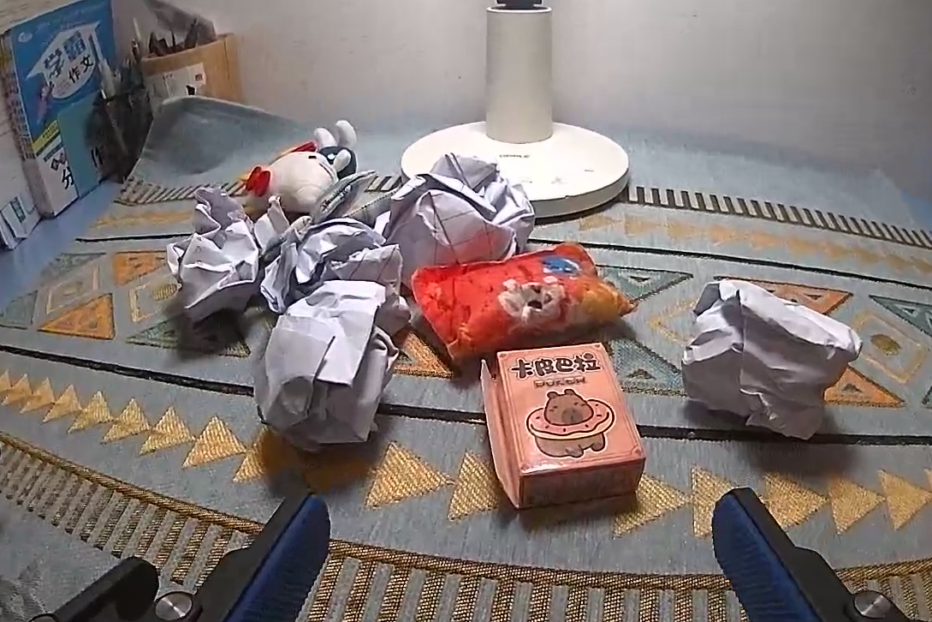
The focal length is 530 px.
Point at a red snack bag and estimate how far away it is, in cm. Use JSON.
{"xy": [485, 305], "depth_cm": 20.5}
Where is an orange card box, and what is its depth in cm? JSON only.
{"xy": [561, 429], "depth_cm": 16.3}
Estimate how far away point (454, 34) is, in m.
0.38
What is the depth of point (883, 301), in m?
0.25
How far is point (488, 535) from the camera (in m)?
0.16
